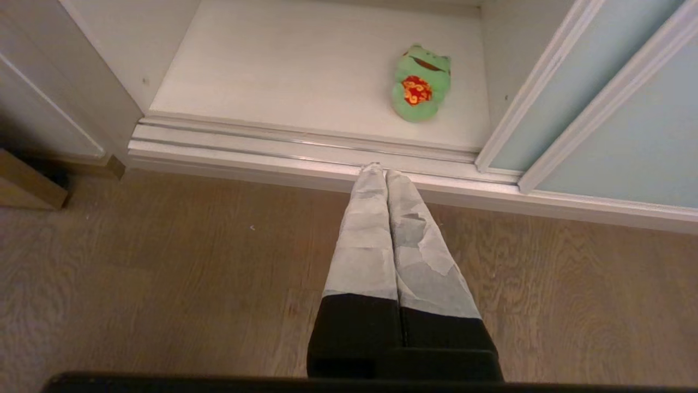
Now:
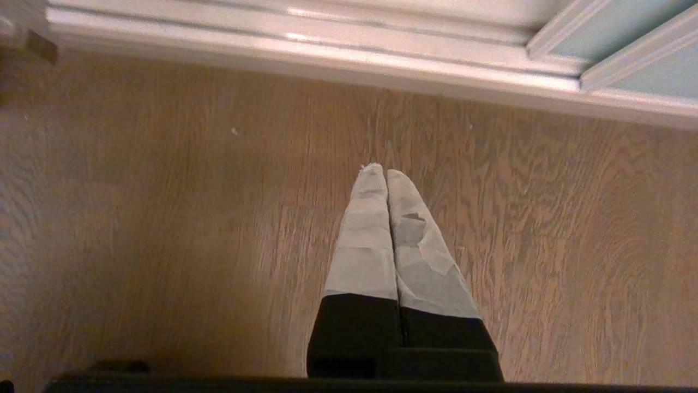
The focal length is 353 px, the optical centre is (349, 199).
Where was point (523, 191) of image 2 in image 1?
[492, 275]
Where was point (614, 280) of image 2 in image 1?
[588, 355]
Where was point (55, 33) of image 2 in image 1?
[130, 156]
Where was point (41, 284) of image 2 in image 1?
[58, 363]
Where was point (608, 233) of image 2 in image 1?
[572, 310]
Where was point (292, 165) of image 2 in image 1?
[298, 255]
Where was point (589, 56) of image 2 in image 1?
[519, 168]
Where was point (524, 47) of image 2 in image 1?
[473, 164]
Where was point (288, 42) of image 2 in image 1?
[301, 161]
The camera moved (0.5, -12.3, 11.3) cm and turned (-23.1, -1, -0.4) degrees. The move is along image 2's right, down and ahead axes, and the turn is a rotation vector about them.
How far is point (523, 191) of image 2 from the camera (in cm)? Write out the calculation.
In image 1: (492, 275)
Lens distortion: small
Without the rotation = (492, 275) rotated by (23.1, 1, 0.4) degrees = (499, 132)
Shift in y = 132 - 191 = -59 px
Pixels from centre = 132 - 199 = -67 px
Depth = (focal length * move down - pixels from centre * move ahead) / shift = (353 * (-12.3) - (-67) * 11.3) / (-59) = (-4341.9 - (-757.1)) / (-59) = -3584.8 / (-59) = 60.8 cm
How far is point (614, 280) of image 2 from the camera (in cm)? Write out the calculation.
In image 1: (588, 355)
Lens distortion: small
Without the rotation = (588, 355) rotated by (23.1, 1, 0.4) degrees = (575, 206)
Shift in y = 206 - 280 = -74 px
Pixels from centre = 206 - 199 = 7 px
Depth = (focal length * move down - pixels from centre * move ahead) / shift = (353 * (-12.3) - 7 * 11.3) / (-74) = (-4341.9 - 79.1) / (-74) = -4421 / (-74) = 59.7 cm
